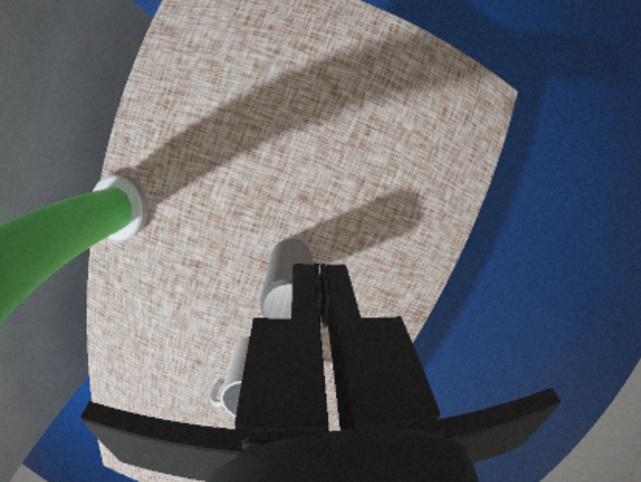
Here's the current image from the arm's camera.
Operator: I want to know how far the surface at <544, 113> is from the camera. Measure in centimetres. Number only.
Robot: 107.7
Operator: Tell me if the can near <282, 278> is nearer to the camera than 10 cm. Return a boolean.
Robot: false
Operator: At what distance from the camera does the surface at <27, 361> appear in centimetres? Number only.
Robot: 41.4
